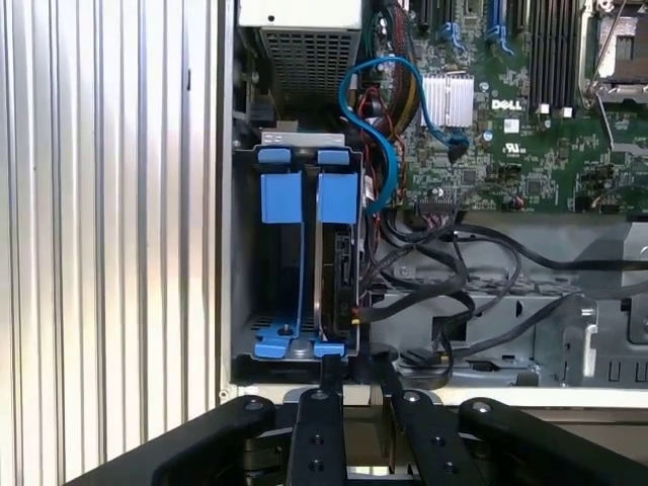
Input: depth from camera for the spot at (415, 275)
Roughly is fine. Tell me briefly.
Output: Around 0.36 metres.
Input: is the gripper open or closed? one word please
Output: open
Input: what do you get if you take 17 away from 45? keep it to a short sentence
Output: 45 minus 17 is 28.
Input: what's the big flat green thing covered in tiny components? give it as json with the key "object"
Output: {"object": "circuit board"}
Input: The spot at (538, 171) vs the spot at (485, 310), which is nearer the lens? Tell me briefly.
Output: The spot at (485, 310).
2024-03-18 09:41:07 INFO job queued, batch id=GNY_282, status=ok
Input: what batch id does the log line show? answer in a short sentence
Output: the batch id is GNY_282.
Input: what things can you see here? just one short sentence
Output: there's an open computer case with a green circuit board, blue plastic drive brackets, black and blue cables, a ridged metal surface and a black gripper.
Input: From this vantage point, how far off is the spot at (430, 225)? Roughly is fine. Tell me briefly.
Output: Maybe 0.35 metres.
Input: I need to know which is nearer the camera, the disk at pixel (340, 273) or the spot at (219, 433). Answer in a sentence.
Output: The spot at (219, 433) is nearer.
